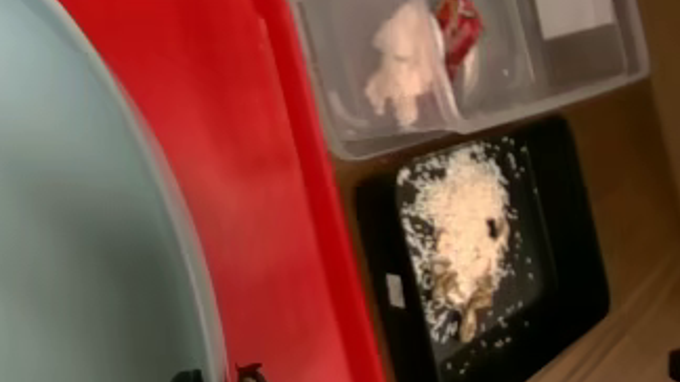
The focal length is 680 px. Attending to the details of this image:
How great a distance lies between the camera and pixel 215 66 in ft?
1.316

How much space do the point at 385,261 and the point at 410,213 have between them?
2.56 inches

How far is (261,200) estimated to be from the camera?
41.6 centimetres

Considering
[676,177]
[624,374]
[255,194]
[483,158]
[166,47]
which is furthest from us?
[676,177]

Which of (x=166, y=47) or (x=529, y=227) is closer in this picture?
(x=166, y=47)

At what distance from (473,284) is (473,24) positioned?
0.714ft

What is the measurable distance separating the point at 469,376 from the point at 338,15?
0.957 feet

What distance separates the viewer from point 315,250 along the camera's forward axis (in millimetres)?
445

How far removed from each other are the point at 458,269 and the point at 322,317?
0.492ft

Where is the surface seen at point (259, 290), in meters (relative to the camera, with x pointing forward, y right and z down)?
(0.407, -0.049, 0.059)

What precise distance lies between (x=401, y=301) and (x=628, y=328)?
1.336 feet

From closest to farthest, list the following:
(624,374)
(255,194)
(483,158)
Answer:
1. (255,194)
2. (483,158)
3. (624,374)

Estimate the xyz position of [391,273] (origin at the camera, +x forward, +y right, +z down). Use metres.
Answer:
(0.469, 0.032, 0.055)

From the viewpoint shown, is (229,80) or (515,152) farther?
(515,152)

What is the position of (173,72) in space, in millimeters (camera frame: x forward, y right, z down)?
(378, -95, -68)

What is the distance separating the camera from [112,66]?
349 millimetres

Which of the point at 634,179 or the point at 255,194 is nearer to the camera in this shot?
the point at 255,194

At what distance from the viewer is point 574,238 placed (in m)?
0.661

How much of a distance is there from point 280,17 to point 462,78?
217 mm

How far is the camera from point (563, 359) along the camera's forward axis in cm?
66.7

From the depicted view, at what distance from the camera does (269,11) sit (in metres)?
0.430

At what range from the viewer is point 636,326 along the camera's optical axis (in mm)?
792

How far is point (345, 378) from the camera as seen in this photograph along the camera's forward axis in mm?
451
